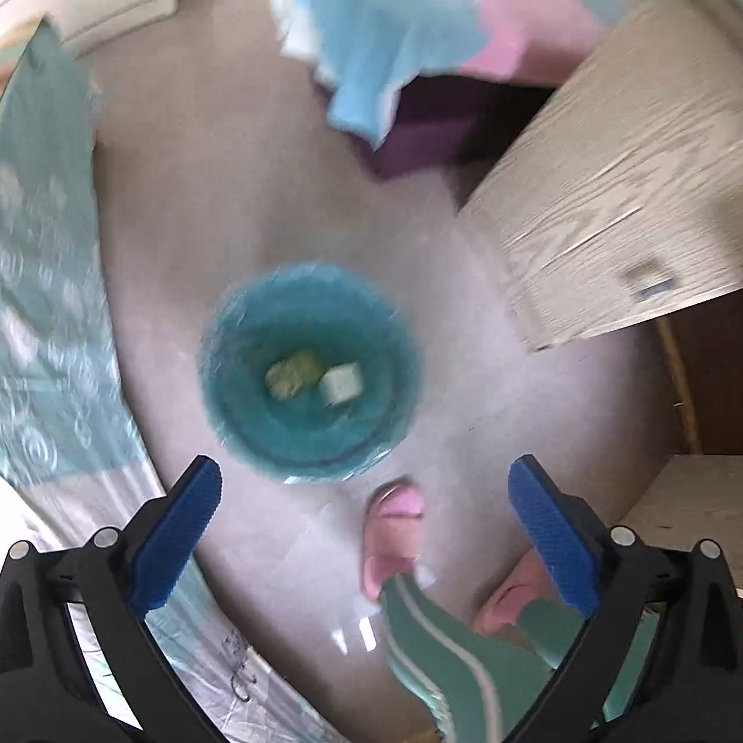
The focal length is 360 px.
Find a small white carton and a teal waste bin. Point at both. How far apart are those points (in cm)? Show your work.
Small white carton: pixel (342, 384), depth ≈ 54.0 cm
Teal waste bin: pixel (308, 369), depth ≈ 61.1 cm
Gap in the image plane ≈ 6.5 cm
Depth gap = 61.1 - 54.0 = 7.1 cm
Straight-line distance = √(gap in the image plane² + depth gap²) = √(6.5² + 7.1²) = 9.6 cm
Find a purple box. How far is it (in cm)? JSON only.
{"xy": [423, 129], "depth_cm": 54.3}
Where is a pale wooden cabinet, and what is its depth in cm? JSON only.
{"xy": [651, 205], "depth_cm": 30.7}
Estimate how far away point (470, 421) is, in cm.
68.8
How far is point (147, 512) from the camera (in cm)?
7.5
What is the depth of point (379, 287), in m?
0.692
